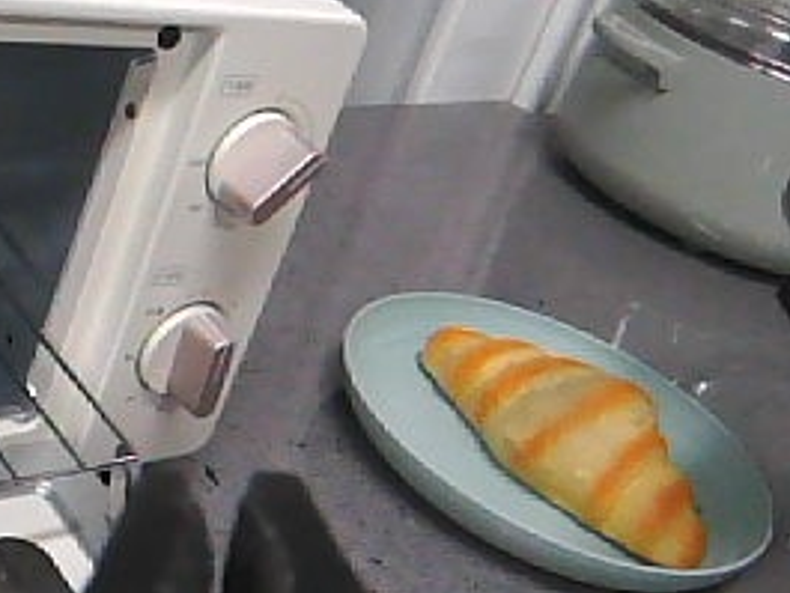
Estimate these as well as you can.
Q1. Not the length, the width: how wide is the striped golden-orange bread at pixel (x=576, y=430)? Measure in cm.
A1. Approximately 6.0 cm

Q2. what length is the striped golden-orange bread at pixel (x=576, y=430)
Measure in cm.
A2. Approximately 13.6 cm

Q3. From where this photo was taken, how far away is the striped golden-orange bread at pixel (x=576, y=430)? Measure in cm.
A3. Approximately 61.7 cm

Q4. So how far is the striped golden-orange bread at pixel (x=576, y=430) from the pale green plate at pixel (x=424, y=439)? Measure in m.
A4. Approximately 0.063 m

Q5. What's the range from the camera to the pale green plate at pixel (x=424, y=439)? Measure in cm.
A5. Approximately 63.0 cm

